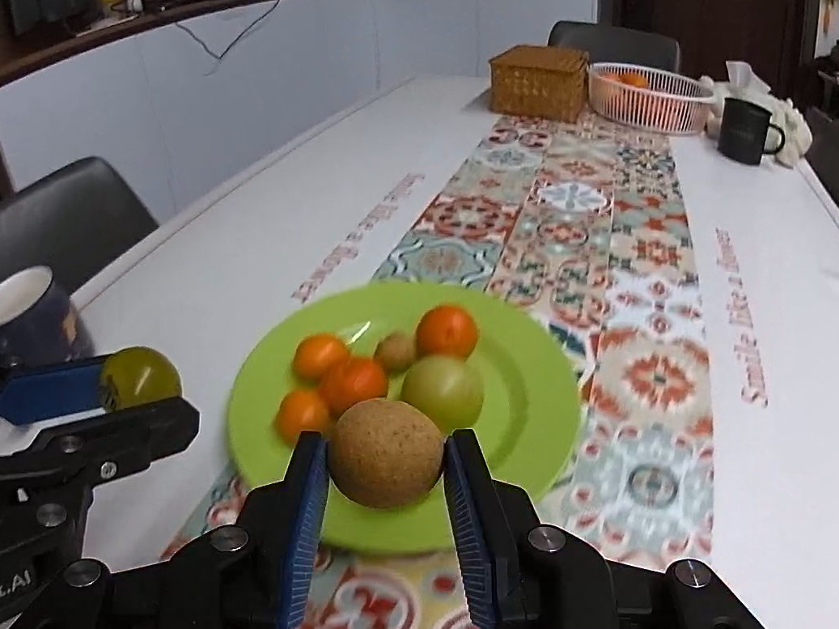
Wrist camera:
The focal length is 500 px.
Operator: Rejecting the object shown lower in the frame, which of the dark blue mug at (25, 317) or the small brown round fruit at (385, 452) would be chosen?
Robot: the dark blue mug
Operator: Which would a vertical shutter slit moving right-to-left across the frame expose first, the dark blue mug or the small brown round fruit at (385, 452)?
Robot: the small brown round fruit
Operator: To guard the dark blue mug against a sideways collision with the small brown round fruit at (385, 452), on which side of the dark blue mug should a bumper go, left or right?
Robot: right
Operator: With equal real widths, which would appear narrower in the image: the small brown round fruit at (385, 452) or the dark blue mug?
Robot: the dark blue mug
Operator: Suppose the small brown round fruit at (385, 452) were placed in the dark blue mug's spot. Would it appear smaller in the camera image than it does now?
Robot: yes
